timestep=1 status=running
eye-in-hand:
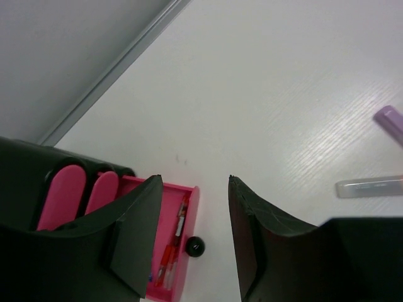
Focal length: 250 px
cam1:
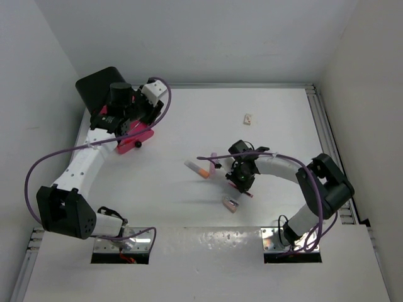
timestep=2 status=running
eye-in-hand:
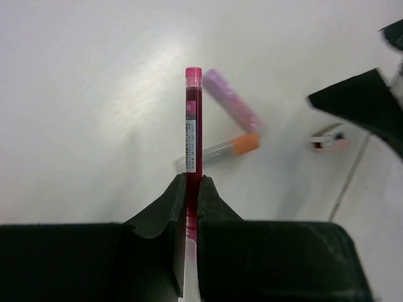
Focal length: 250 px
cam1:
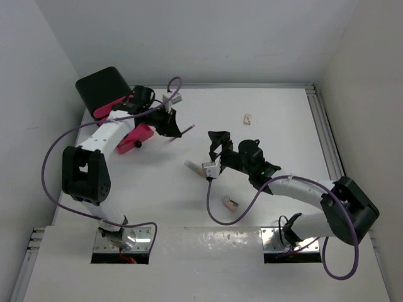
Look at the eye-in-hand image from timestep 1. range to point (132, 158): 45.2 centimeters.
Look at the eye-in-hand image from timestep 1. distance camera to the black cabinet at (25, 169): 28.4 centimeters.
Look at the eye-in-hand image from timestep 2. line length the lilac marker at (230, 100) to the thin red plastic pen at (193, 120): 19.6 centimeters.
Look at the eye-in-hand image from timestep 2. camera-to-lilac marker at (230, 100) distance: 32.9 centimeters.
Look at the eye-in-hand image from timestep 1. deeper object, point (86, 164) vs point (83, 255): Point (86, 164).
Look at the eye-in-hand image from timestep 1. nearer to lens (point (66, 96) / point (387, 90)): Point (387, 90).
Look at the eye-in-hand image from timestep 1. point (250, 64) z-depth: 41.8 centimeters.
